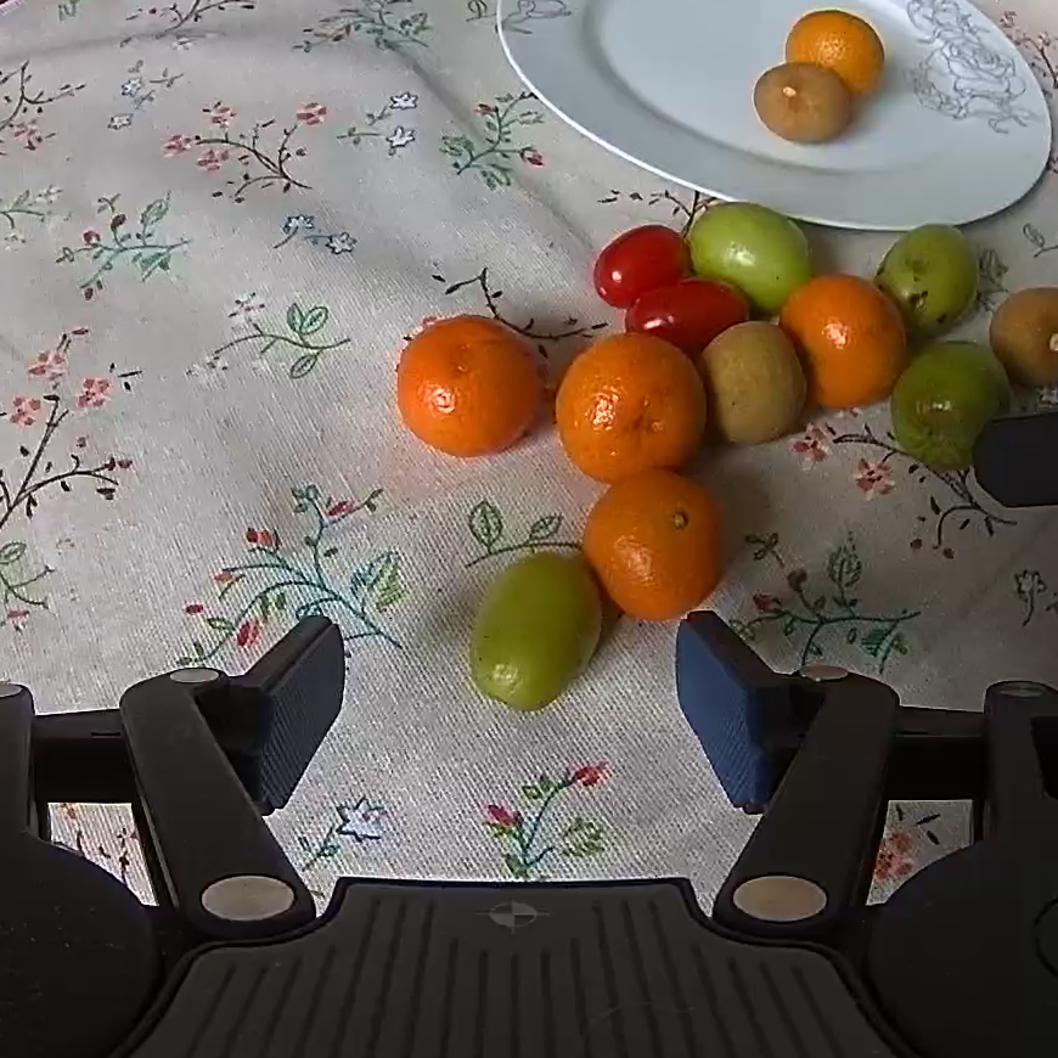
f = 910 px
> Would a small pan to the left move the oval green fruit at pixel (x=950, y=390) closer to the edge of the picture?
yes
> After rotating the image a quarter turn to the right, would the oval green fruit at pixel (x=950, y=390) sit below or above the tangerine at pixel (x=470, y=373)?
below
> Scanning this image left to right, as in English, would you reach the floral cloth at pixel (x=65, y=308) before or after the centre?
before
